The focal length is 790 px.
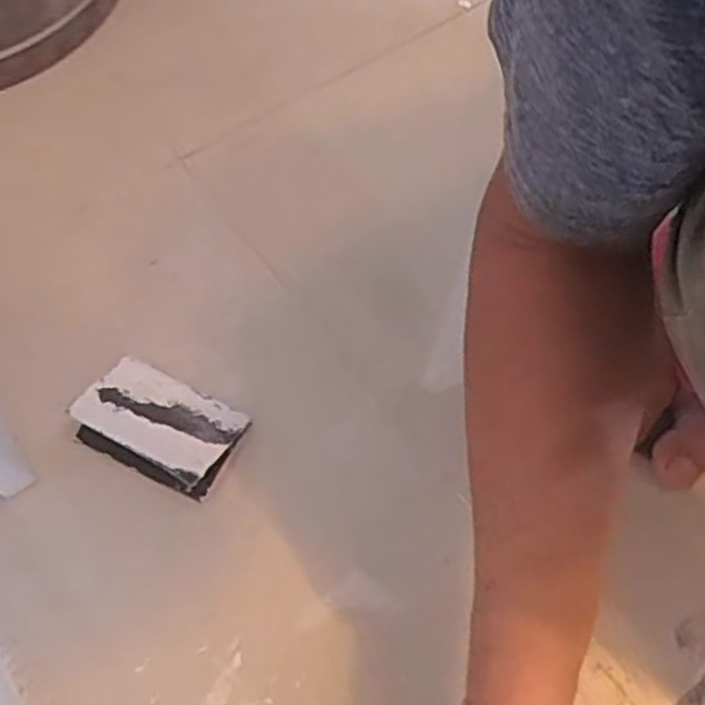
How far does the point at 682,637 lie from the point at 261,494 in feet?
0.84

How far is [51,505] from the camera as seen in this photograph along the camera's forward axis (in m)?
0.47

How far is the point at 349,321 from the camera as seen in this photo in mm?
548

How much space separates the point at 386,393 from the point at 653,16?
323 millimetres

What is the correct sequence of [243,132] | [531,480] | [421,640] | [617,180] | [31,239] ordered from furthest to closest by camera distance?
[243,132]
[31,239]
[421,640]
[531,480]
[617,180]

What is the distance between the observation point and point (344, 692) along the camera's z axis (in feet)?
1.42

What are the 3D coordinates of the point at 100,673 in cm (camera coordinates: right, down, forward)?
(-13.6, 17.3, 42.8)

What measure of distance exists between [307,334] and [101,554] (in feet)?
0.63

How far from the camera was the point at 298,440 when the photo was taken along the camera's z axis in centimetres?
49.7

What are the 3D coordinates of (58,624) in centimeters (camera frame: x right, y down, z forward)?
(-16.3, 15.1, 43.9)

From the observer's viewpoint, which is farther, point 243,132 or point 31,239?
point 243,132

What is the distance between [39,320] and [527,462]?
1.069ft

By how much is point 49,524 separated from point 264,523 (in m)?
0.13

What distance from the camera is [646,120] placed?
0.26 m

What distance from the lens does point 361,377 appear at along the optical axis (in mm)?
523

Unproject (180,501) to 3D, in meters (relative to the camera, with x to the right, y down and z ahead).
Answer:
(-0.103, 0.089, 0.475)

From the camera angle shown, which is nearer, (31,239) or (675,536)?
(675,536)

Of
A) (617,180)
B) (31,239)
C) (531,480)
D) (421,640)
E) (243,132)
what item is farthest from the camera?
(243,132)

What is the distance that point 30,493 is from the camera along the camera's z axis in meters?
0.47

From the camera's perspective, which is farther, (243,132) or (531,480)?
(243,132)

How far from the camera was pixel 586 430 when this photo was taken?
350 mm

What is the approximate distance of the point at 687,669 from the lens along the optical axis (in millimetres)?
447

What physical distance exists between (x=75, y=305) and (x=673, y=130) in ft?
1.28
